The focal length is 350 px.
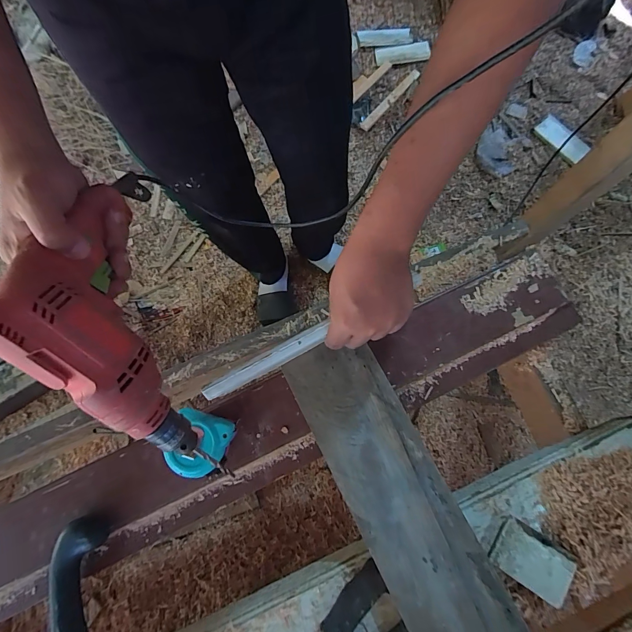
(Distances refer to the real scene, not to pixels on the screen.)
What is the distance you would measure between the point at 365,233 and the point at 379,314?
0.266ft

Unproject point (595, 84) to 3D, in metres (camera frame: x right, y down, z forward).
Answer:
(1.056, -0.875, 1.324)

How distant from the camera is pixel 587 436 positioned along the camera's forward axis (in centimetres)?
47.9

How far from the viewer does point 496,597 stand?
39.5 cm

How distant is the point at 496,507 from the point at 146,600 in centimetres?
77.2

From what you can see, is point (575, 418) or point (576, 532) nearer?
point (576, 532)

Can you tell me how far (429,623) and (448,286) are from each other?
1.411 ft

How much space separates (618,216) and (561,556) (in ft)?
4.021

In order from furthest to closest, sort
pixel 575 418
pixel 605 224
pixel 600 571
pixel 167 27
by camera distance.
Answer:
pixel 605 224 → pixel 575 418 → pixel 600 571 → pixel 167 27

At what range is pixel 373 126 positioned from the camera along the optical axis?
127.5cm

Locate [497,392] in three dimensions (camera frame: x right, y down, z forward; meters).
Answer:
(0.529, 0.222, 1.018)

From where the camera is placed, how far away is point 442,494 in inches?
16.58

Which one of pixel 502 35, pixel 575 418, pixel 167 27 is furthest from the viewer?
pixel 575 418

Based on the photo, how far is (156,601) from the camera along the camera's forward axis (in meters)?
0.760

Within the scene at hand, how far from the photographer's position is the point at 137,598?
2.511 ft

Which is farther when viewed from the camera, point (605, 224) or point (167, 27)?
point (605, 224)

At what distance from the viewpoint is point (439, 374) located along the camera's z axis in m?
0.481

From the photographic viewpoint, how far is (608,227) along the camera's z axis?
117.3 cm

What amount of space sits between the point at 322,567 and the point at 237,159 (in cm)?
65.7

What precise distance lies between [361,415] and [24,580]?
1.559ft

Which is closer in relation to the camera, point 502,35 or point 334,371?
point 502,35

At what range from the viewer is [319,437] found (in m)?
0.441

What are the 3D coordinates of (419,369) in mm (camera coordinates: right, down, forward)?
(141, 73, 480)
